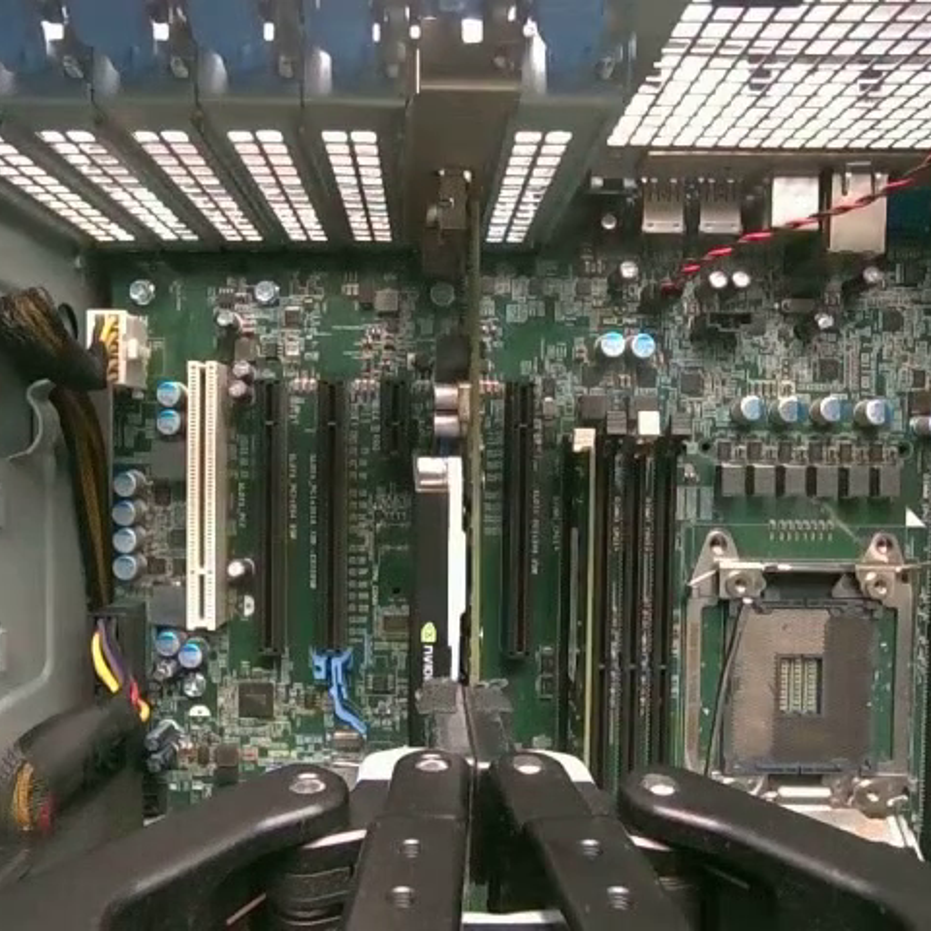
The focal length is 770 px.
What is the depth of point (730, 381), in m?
0.253
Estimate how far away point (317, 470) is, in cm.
25.5
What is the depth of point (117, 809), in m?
0.217
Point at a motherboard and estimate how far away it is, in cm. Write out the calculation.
Pixel: (668, 538)
Opposite edges: (116, 534), (929, 524)
Span in pixels = sqrt((929 - 116)^2 + (534 - 524)^2) = 813 px
Real span ≈ 27.0 cm
Depth = focal length * real span / span in pixels = 770 * 27.0 / 813 = 25.6 cm
